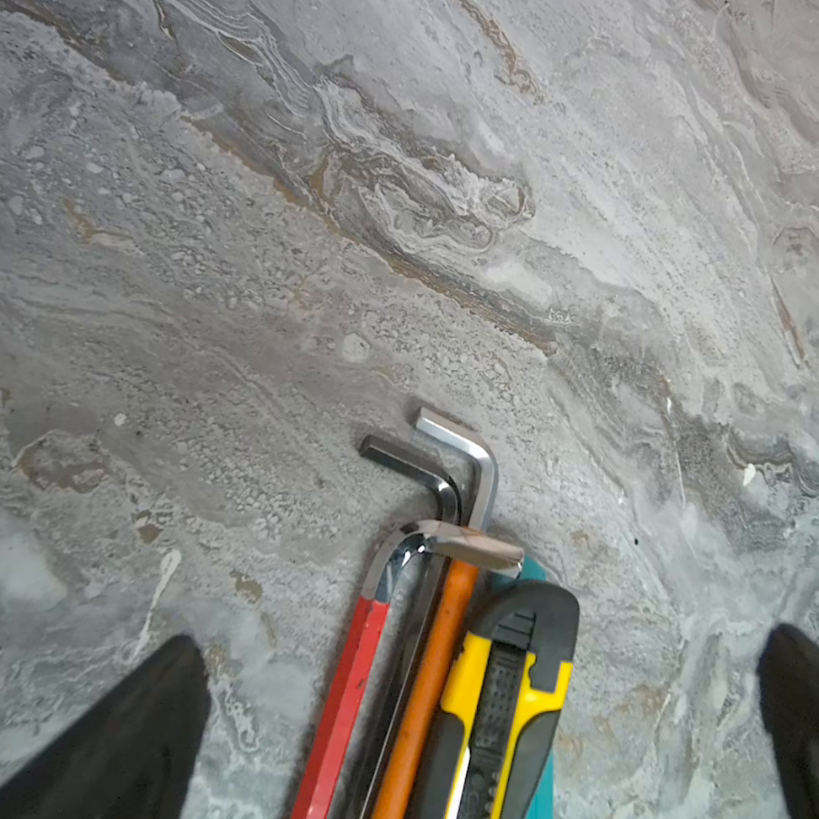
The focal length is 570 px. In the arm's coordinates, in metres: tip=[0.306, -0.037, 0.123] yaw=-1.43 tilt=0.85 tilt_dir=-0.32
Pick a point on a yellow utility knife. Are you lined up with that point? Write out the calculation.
Yellow utility knife: at (502, 711)
Spot straight below the gripper: (321, 585)
Gap right in the image ≈ 0.056 m
Gap up in the image ≈ -0.037 m
Image right, in the arm's axes = (cos(yaw), sin(yaw)) = (cos(-1.43), sin(-1.43)) = (0.140, -0.990)
Image up, in the arm's axes = (-sin(yaw), cos(yaw)) = (0.990, 0.140)
Move = gap right × image right + gap up × image up = 0.056 × (0.140, -0.990) + (-0.037) × (0.990, 0.140) = (-0.029, -0.061) m
Goal = tip + move = (0.306, -0.037) + (-0.029, -0.061) = (0.277, -0.098) m
Length of the move = √((-0.029)² + (-0.061)²) = 0.068 m
Lined up (within 0.02 m)? 0.068 ≥ 0.02, so no
